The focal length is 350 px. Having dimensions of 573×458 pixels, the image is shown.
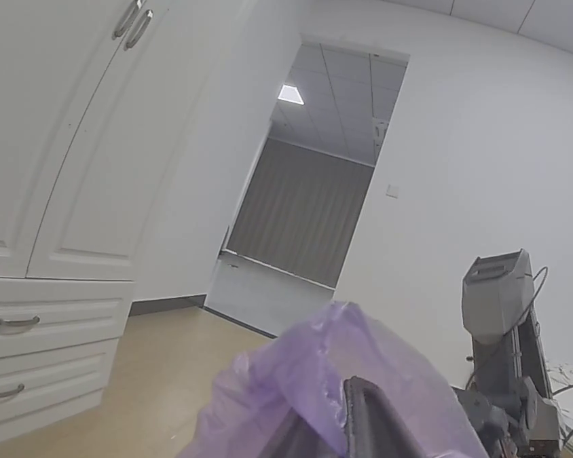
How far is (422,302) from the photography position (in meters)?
2.313

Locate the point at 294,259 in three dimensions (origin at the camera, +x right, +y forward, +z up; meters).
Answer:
(0.094, 4.523, -0.393)

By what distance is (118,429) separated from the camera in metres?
0.967

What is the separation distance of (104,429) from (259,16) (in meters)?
2.306

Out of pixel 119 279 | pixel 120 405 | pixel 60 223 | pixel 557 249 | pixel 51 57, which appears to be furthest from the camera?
pixel 557 249

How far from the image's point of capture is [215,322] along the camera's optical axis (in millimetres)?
2526

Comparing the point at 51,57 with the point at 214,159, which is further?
the point at 214,159

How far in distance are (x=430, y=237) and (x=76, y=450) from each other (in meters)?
2.264

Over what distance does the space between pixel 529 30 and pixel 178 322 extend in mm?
3407

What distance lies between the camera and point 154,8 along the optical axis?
73.6cm

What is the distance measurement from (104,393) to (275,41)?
2.412m

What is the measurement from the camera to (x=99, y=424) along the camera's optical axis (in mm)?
952

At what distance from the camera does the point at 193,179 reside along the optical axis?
7.045 feet

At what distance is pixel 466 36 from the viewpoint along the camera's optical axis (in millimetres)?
2353

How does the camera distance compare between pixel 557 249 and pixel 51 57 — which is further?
pixel 557 249

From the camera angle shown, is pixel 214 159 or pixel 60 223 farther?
pixel 214 159

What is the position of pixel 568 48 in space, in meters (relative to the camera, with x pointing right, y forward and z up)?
(2.272, 2.074, 1.468)

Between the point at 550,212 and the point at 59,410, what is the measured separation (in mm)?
2890

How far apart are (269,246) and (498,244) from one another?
9.790 ft

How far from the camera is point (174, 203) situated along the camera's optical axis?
203.5 centimetres

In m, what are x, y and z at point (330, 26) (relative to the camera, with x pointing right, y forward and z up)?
(0.335, 2.691, 1.718)

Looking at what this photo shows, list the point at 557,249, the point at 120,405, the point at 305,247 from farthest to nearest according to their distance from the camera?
the point at 305,247 → the point at 557,249 → the point at 120,405

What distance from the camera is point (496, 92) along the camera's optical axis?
225.9cm
